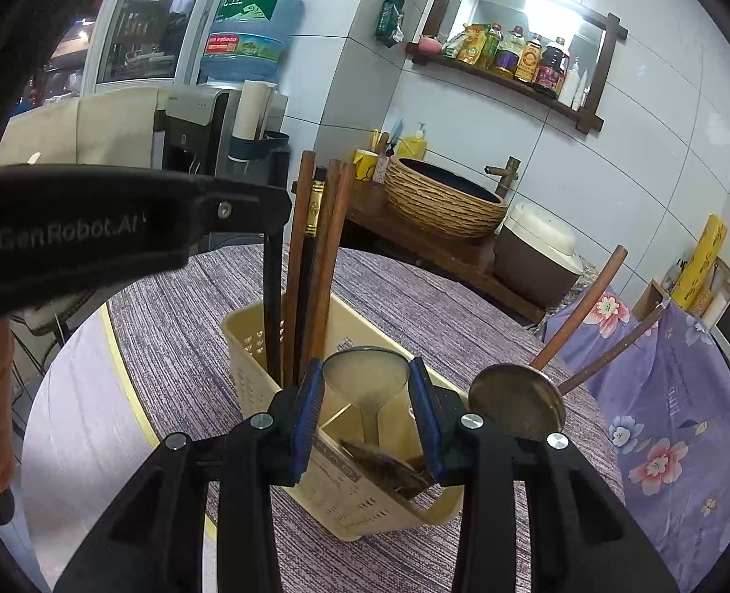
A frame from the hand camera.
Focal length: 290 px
Q1. Need the closer of the cream utensil caddy near [251, 360] and the spot at pixel [369, 541] to the camera.
A1. the cream utensil caddy near [251, 360]

Q2. Between the spot at pixel [435, 424] and the metal spoon near [365, 371], what's closest to the camera?
A2. the spot at pixel [435, 424]

Q3. Along the viewing direction, how far away is the spot at pixel [270, 143]? A rough figure will do. Say it as you would aloud.
A3. seventy-three centimetres

Q4. 90 centimetres — is the spot at pixel [471, 267] closer than that to the camera?
A4. yes

